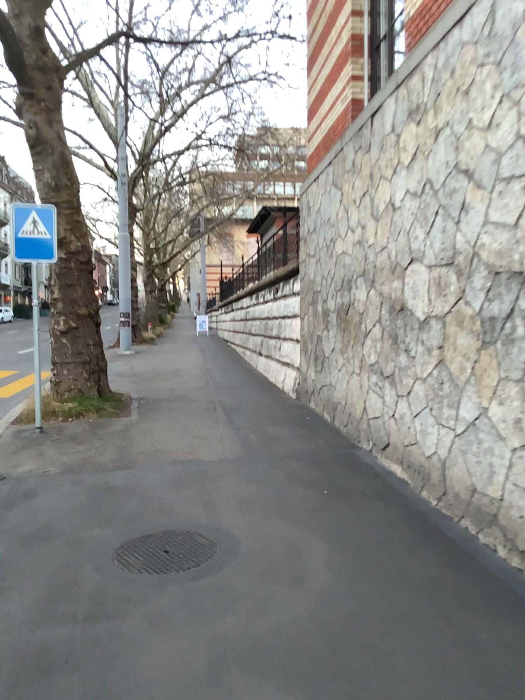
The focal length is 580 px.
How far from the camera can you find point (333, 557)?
360 cm

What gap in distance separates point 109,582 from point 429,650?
1.80 meters

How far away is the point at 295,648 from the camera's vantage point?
2.67m

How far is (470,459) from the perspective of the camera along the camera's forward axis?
13.1 ft

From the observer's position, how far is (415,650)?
2.62m

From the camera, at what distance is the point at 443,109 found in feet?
14.3

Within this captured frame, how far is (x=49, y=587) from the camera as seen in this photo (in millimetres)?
3309

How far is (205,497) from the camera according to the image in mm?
4773

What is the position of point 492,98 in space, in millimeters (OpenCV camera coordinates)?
(1439, -1521, 3602)

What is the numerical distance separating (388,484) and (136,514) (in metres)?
2.13

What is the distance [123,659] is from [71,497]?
2.36 metres

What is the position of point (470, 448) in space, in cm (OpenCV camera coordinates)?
(145, 74, 400)

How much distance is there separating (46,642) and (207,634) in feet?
2.53

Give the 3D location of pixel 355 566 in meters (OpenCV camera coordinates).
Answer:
(0.57, 1.34, 3.47)

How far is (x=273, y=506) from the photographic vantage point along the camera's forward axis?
4535mm

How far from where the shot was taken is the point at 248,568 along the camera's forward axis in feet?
11.4
